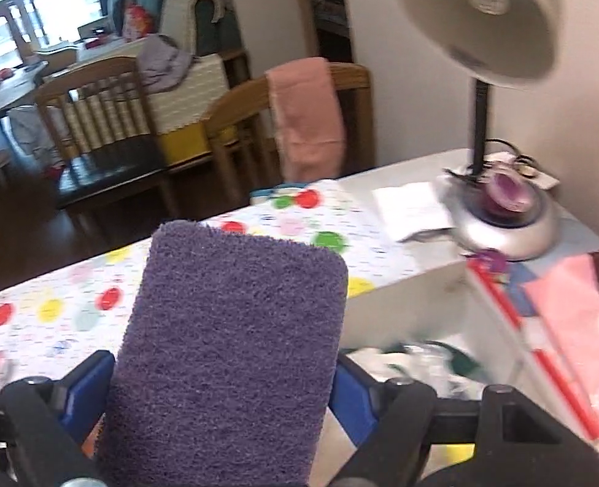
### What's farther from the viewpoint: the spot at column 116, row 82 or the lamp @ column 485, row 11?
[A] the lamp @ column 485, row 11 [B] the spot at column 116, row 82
B

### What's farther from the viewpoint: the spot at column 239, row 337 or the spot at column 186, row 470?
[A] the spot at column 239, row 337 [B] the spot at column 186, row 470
A

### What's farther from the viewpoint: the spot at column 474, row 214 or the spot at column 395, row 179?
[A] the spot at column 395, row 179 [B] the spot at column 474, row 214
A

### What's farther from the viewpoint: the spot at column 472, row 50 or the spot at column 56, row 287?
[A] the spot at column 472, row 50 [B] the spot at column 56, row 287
B

